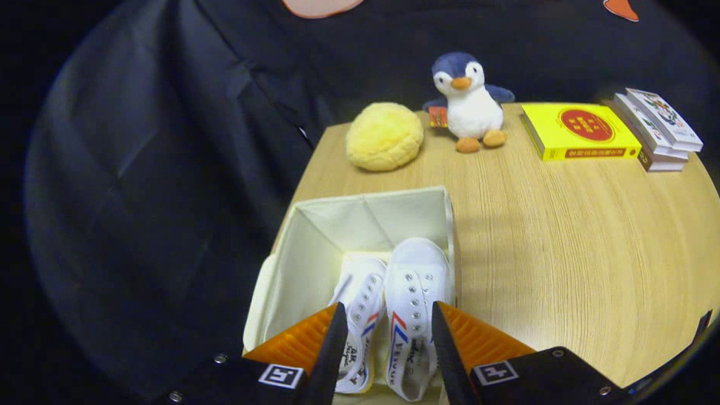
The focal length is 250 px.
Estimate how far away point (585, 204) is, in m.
0.34
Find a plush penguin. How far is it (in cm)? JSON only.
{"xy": [469, 102], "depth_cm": 43.8}
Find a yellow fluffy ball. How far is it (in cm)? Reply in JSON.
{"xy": [385, 136], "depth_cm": 45.9}
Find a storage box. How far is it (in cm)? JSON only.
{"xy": [286, 266], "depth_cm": 27.1}
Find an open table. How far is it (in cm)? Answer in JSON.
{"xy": [578, 250], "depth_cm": 30.4}
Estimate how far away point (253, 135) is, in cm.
82.6
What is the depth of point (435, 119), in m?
0.51
